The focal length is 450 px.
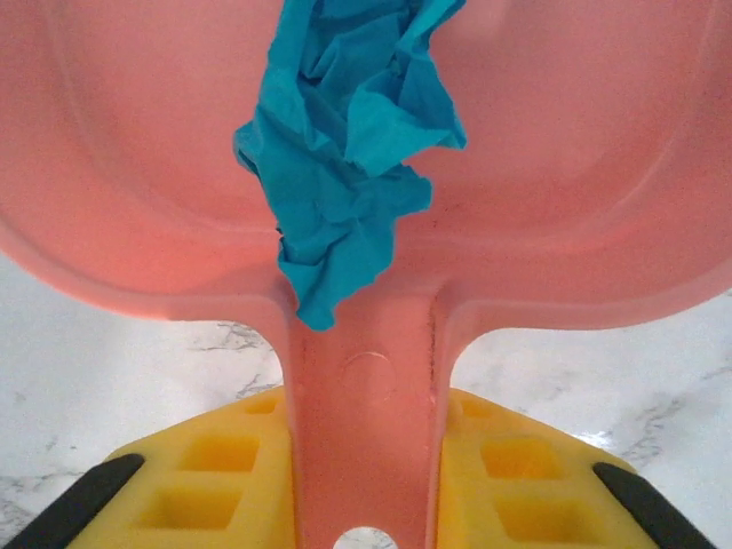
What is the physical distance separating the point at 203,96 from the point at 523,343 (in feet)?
0.51

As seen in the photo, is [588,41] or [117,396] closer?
[588,41]

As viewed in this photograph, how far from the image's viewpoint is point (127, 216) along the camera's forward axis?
8.9 cm

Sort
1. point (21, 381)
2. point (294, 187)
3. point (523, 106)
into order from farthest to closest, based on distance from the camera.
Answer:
point (21, 381) → point (523, 106) → point (294, 187)

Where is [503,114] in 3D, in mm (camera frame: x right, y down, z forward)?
(28, -31, 89)

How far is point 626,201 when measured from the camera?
0.289 ft

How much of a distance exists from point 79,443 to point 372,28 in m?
0.21

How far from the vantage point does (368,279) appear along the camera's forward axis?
68mm

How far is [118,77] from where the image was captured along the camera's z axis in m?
0.09

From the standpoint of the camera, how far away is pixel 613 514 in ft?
0.17

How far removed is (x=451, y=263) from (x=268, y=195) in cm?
3.5

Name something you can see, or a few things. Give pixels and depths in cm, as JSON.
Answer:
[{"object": "cyan wad", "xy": [344, 137], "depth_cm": 6.5}, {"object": "pink dustpan", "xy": [572, 150], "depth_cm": 8.9}]

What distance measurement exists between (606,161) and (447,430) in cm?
6.1

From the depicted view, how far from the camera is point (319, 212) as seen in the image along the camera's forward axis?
67 mm

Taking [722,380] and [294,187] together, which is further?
[722,380]

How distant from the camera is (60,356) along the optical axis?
0.612ft

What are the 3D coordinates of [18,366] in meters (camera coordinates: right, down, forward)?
(-0.146, 0.040, 0.187)

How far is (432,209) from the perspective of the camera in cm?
9.4
